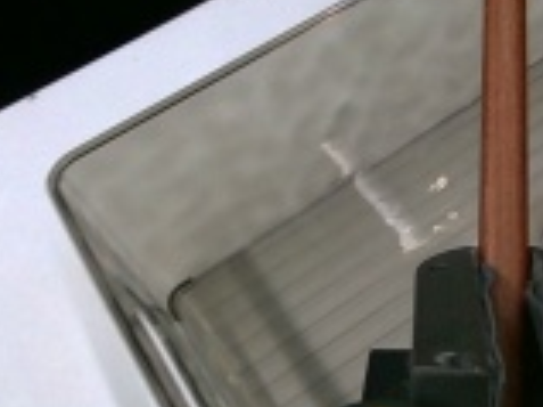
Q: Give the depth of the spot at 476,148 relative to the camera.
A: 0.290 meters.
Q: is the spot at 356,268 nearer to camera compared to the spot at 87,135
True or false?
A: True.
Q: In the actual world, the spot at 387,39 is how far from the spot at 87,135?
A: 0.162 meters.
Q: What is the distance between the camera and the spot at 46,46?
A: 0.455 meters.
